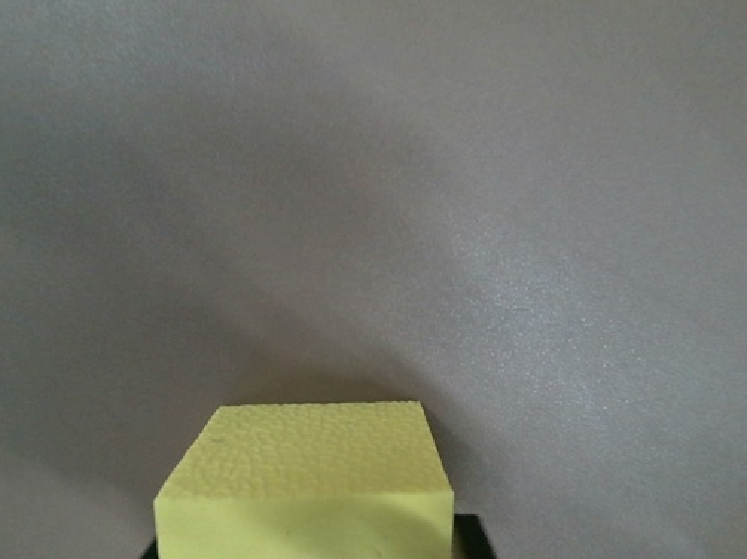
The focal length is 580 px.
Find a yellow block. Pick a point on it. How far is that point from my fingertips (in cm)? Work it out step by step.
Where the fingertips would meet: pixel (324, 537), depth ~ 16.4 cm
Yellow block: pixel (304, 515), depth ~ 11.2 cm
Forward = object depth - fingertip depth = 11.2 - 16.4 = -5.2 cm
Right of the fingertips ~ -0.1 cm
Down from the fingertips ~ -2.3 cm
Total distance = sqrt(forward**2 + right**2 + down**2) = sqrt((-5.2)**2 + (-0.1)**2 + (-2.3)**2) = 5.7 cm
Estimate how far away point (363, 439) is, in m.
0.141
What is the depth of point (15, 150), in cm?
15.8
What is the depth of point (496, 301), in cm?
16.7
